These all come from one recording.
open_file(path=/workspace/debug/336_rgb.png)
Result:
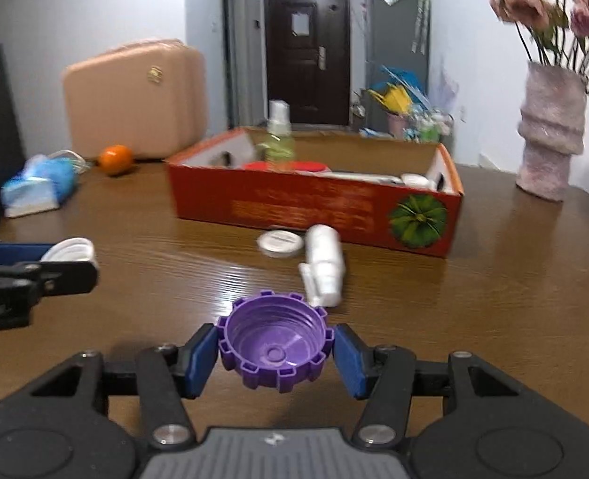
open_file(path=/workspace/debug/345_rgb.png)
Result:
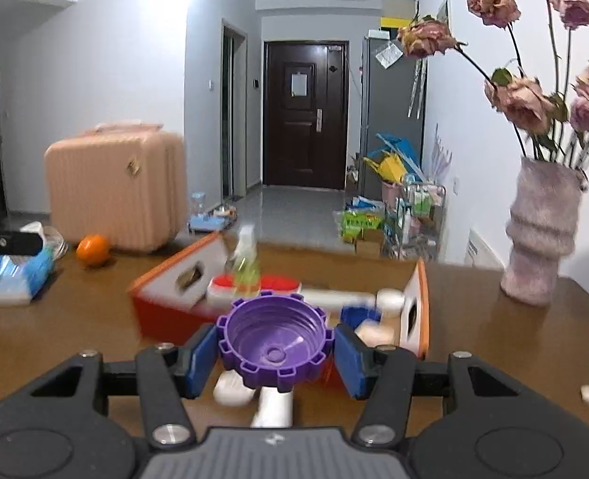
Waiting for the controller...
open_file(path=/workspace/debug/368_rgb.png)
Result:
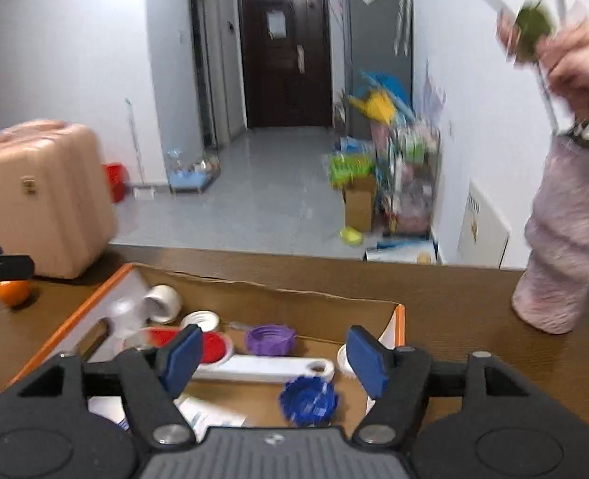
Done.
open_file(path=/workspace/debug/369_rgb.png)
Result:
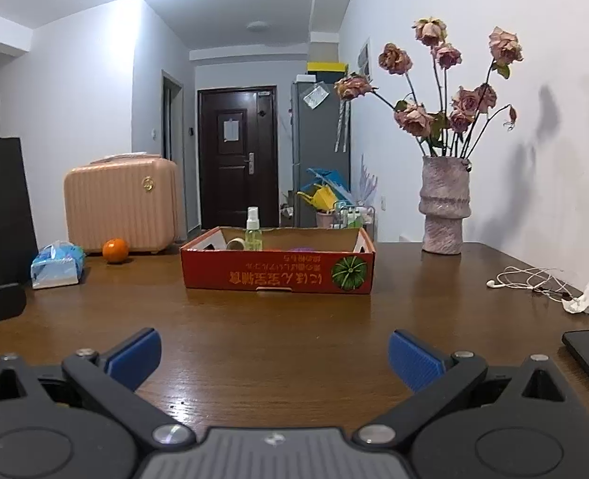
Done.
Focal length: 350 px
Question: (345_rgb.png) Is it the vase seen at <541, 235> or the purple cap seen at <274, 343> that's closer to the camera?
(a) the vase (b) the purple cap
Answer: (b)

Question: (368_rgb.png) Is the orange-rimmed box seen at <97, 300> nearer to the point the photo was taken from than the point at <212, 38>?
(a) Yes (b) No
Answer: (a)

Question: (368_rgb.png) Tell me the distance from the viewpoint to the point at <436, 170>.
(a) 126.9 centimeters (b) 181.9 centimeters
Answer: (b)

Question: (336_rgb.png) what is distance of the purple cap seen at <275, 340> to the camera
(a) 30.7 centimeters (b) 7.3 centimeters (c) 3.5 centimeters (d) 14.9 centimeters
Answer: (d)

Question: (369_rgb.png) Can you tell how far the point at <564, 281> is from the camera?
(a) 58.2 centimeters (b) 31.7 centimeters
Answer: (a)

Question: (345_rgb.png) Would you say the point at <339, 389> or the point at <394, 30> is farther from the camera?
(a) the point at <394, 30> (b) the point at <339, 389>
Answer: (a)

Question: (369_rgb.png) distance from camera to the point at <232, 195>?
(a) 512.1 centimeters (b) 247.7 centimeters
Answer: (a)

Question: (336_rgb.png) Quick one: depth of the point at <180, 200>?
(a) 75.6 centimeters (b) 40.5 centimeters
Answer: (b)

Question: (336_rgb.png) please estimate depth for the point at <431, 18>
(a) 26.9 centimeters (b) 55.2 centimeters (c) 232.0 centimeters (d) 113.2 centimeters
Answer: (c)

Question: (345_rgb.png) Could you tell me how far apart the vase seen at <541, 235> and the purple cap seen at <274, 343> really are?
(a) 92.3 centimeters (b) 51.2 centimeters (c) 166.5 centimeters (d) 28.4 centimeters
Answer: (b)

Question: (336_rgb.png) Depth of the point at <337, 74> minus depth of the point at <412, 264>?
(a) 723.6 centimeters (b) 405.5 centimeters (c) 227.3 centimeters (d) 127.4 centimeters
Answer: (b)

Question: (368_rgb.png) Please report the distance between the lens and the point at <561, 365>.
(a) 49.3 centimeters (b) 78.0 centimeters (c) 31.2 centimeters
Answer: (c)

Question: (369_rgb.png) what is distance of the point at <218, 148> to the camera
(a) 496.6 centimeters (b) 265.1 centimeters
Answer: (a)

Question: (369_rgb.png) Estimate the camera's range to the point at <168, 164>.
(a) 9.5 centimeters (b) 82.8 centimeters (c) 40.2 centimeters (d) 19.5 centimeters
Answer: (b)

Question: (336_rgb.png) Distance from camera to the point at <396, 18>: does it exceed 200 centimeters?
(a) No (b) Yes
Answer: (b)

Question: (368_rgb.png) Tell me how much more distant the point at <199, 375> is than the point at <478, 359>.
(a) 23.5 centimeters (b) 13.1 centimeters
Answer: (a)

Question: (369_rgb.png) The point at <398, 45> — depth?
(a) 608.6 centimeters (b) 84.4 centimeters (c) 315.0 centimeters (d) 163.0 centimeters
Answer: (d)

